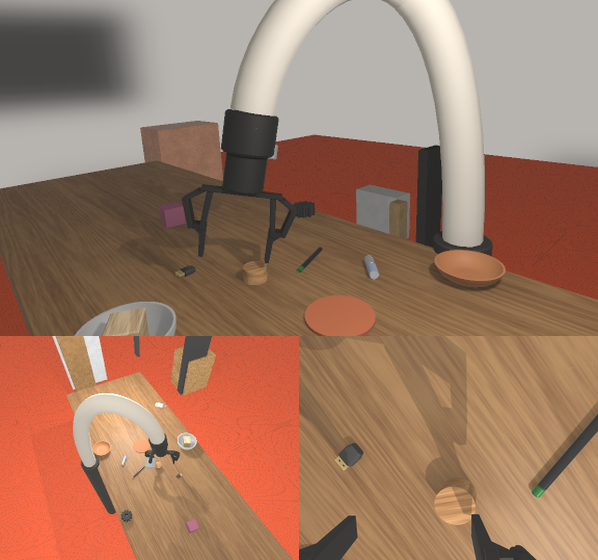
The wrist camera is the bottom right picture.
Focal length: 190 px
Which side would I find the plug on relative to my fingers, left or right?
left
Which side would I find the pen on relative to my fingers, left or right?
right
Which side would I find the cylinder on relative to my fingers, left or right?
right
